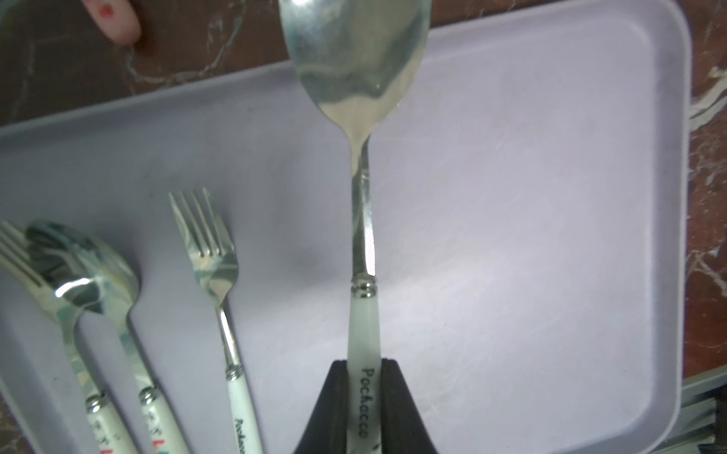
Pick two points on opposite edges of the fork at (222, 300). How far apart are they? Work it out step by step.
Physical size ≈ 13.0 cm
Edges: (193, 191), (256, 422)
Apparent size = √((256 - 193)² + (422 - 191)²) = 239 px
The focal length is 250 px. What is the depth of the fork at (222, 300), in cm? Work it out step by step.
Depth = focal length · physical size / apparent size = 250 · 13.0 / 239 = 13.6 cm
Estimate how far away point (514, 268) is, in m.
0.154
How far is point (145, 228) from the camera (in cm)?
13.2
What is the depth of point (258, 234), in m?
0.137
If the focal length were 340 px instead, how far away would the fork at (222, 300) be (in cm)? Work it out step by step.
Depth = focal length · physical size / apparent size = 340 · 13.0 / 239 = 18.5 cm
